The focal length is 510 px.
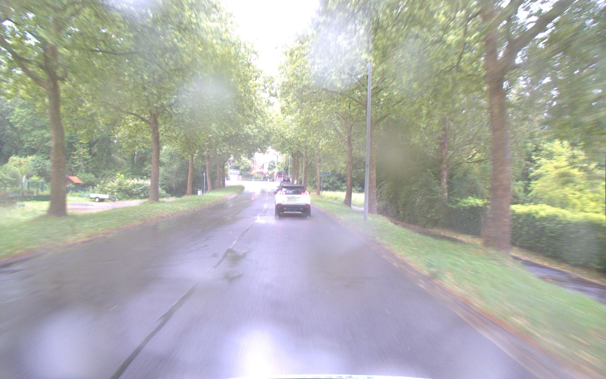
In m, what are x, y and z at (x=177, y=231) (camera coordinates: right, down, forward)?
(-4.11, 1.35, 16.11)

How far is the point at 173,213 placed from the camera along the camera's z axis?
23574 millimetres

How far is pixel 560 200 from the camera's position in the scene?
25.3 m

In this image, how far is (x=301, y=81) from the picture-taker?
27.9 m

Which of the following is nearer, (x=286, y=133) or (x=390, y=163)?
(x=390, y=163)

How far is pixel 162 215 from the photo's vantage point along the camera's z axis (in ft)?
70.5

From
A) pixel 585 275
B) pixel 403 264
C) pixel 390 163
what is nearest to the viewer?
pixel 403 264

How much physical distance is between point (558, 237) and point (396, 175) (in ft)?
72.1

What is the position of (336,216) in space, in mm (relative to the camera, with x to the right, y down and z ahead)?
(1380, 1377, 24325)

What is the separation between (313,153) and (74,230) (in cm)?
6472

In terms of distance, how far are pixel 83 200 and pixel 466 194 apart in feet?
128

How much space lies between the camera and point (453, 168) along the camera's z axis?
3641 cm

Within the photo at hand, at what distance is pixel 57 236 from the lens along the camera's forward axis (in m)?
12.1

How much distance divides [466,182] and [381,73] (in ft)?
32.2

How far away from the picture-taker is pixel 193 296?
684 cm

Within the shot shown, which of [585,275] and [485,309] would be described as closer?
[485,309]

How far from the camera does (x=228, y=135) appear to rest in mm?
63749

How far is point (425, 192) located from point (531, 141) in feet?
26.1

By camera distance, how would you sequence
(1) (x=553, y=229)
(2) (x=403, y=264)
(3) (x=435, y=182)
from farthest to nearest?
1. (3) (x=435, y=182)
2. (1) (x=553, y=229)
3. (2) (x=403, y=264)

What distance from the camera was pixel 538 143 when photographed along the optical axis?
3270 cm

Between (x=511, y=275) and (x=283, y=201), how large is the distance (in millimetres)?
16682

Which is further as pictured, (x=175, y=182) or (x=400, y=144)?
(x=175, y=182)

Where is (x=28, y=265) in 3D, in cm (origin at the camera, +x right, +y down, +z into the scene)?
(-484, 131, 883)
